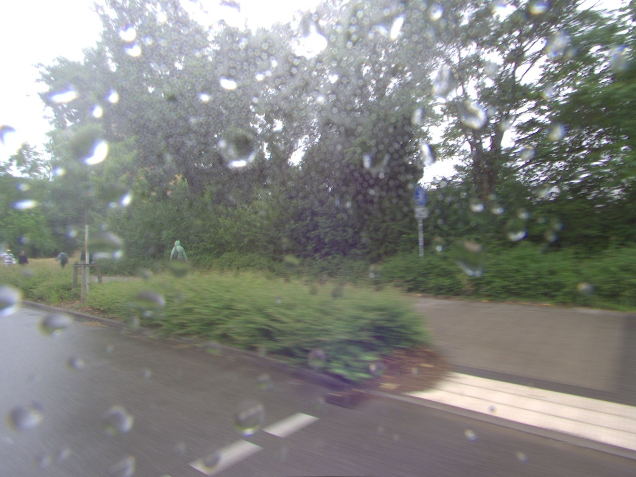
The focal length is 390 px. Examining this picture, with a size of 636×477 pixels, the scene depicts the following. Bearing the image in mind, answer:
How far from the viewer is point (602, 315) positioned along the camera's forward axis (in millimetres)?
7562

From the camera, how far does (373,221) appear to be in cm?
1405

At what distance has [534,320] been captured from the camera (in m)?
7.36

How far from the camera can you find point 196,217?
20701 millimetres

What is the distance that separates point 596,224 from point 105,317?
11795 millimetres

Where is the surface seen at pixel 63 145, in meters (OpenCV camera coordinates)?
(-7.21, -2.54, 11.32)

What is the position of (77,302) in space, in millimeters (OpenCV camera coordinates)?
(-6705, 1715, 11067)

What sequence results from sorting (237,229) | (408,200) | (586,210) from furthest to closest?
(237,229)
(408,200)
(586,210)

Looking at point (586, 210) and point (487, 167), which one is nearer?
point (586, 210)

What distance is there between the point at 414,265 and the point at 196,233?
39.4ft

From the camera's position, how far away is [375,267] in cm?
1307

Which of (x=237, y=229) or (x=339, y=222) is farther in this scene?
(x=237, y=229)

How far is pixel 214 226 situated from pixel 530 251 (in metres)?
13.7

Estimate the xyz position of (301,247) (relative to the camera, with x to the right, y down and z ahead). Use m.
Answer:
(-0.64, 0.32, 15.08)

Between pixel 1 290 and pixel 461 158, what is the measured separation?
19737 millimetres

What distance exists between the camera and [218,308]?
6357 mm

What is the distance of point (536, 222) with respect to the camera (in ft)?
34.1

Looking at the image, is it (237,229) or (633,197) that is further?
(237,229)

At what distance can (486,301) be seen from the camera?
950 cm

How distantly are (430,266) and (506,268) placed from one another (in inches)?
78.8

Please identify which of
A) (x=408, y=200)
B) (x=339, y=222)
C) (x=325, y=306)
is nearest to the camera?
(x=325, y=306)

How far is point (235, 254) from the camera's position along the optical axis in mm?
16604

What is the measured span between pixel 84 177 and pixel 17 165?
52.2 metres
